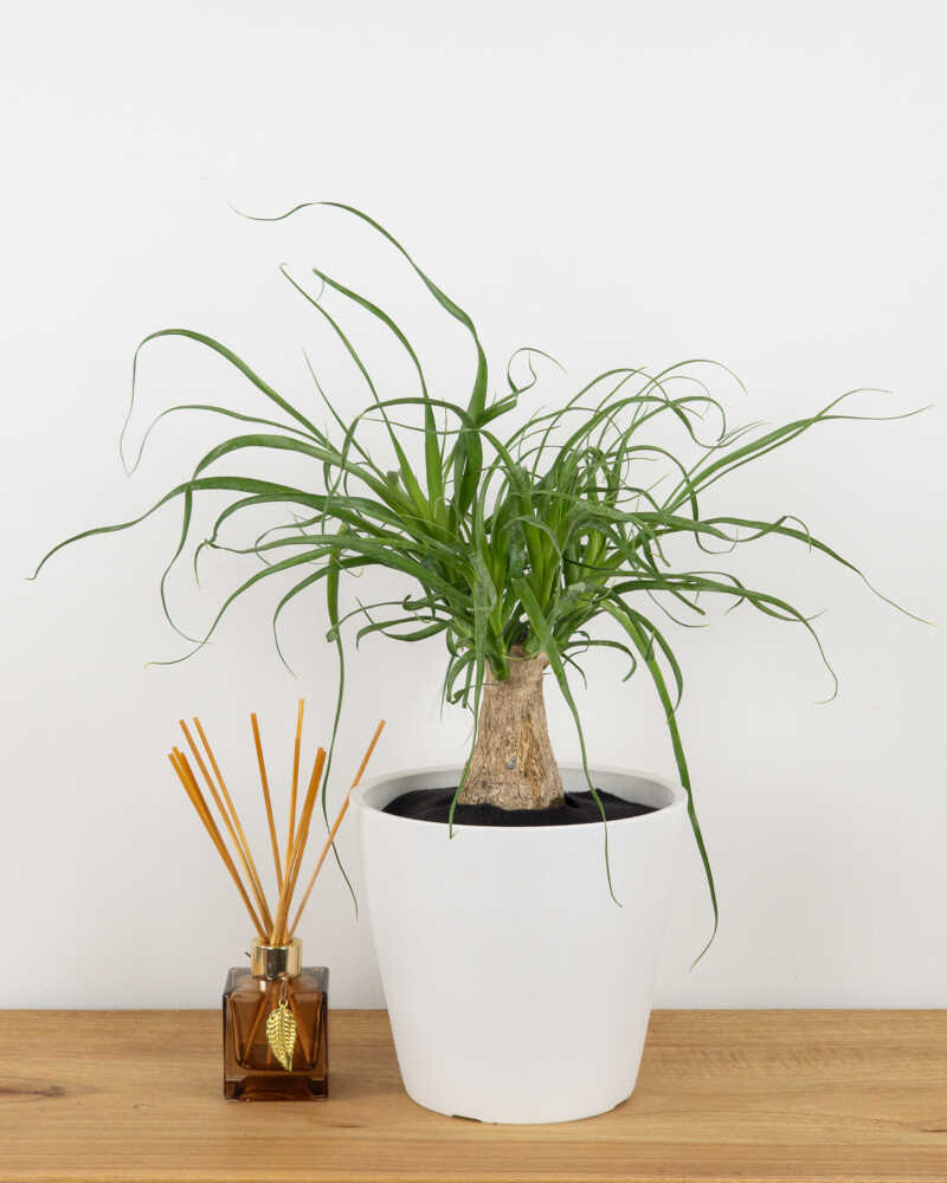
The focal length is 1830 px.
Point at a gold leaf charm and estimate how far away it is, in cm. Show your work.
Position in the image: (282, 1034)
Edges: (279, 1003), (287, 1071)
Apparent size = √((287 - 279)² + (1071 - 1003)²) = 68 px
Physical size ≈ 3.7 cm
Depth = focal length · physical size / apparent size = 1830 · 3.7 / 68 = 99.6 cm
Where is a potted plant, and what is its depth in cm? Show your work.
Position in the image: (509, 628)
Edges: (367, 217), (552, 1118)
Apparent size = √((552 - 367)² + (1118 - 217)²) = 920 px
Physical size ≈ 49.0 cm
Depth = focal length · physical size / apparent size = 1830 · 49.0 / 920 = 97.5 cm
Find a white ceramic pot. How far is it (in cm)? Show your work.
Position in the image: (517, 948)
Edges: (503, 1118), (564, 767)
Apparent size = √((564 - 503)² + (1118 - 767)²) = 356 px
Physical size ≈ 18.6 cm
Depth = focal length · physical size / apparent size = 1830 · 18.6 / 356 = 95.6 cm
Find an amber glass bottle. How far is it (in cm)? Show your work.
Position in the image: (276, 1027)
Edges: (274, 1099), (278, 945)
Apparent size = √((278 - 274)² + (1099 - 945)²) = 154 px
Physical size ≈ 8.4 cm
Depth = focal length · physical size / apparent size = 1830 · 8.4 / 154 = 99.8 cm
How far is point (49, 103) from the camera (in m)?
1.135
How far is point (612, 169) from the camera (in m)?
1.150
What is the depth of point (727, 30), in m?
1.146
